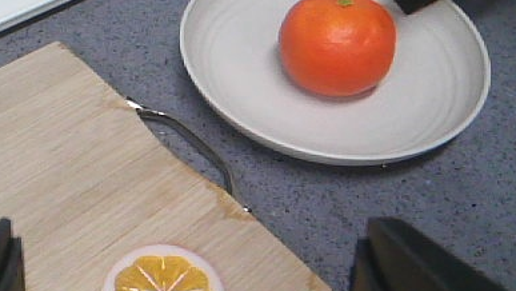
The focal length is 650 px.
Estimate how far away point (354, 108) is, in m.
0.426
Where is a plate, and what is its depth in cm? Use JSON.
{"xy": [432, 92], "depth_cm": 43.3}
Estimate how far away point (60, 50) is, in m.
0.429
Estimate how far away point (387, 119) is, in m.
0.420
